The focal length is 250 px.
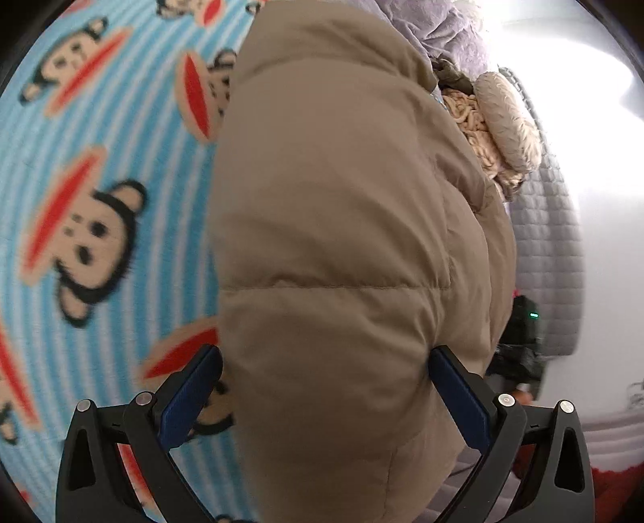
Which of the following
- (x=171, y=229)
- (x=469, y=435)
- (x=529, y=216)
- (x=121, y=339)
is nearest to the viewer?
(x=469, y=435)

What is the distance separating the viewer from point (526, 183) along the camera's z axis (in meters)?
0.790

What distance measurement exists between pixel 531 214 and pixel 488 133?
1.630 ft

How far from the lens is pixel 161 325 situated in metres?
0.112

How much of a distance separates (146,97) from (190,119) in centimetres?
3.7

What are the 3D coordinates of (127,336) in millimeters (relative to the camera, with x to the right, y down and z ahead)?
(-102, 33, 97)

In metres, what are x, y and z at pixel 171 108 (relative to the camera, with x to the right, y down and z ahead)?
(-0.095, -0.103, 0.107)

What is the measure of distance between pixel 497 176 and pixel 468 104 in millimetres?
253

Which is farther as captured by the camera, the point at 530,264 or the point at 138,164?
the point at 530,264

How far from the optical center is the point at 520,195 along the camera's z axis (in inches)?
32.12

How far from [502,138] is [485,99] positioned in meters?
0.134

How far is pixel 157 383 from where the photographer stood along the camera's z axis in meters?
0.108

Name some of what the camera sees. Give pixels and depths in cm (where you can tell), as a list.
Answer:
- tan puffer jacket [342,241]
- grey quilted cover [552,241]
- cream knitted cushion [508,121]: 46.4 cm
- blue-striped blanket [101,169]

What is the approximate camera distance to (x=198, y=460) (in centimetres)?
11.1

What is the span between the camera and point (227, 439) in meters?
0.127

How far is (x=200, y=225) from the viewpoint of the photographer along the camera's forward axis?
129 millimetres

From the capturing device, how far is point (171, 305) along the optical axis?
0.385 ft

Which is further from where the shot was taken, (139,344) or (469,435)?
(139,344)
